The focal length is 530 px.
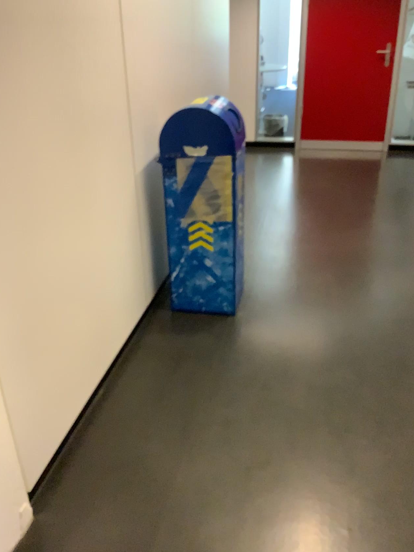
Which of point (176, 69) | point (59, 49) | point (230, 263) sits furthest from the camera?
point (176, 69)

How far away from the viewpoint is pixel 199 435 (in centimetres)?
207

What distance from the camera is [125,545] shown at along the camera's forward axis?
1649 mm

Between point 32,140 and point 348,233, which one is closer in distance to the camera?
point 32,140

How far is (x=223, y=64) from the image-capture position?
428cm

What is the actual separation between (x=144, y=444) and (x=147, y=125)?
59.4 inches

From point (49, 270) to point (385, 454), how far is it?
1380 millimetres

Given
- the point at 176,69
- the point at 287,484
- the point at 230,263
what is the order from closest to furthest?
1. the point at 287,484
2. the point at 230,263
3. the point at 176,69

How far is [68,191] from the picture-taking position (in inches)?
72.4

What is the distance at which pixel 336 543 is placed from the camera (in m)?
1.64

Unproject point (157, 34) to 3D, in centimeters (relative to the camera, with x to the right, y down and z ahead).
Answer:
(-25, -119, 262)

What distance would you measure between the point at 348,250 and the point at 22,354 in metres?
2.53

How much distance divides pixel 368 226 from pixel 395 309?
49.7 inches

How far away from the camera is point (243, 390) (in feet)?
7.58

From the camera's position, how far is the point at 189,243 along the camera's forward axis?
275 cm

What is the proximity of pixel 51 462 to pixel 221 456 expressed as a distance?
608mm

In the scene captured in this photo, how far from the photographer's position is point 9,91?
1455 millimetres

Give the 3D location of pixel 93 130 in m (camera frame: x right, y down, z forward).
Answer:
(-0.43, -0.55, 2.00)

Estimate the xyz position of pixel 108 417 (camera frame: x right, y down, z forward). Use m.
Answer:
(-0.40, 0.58, 2.17)

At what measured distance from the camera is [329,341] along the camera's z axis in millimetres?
2634

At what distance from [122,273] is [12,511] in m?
1.10

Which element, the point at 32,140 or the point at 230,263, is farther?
the point at 230,263
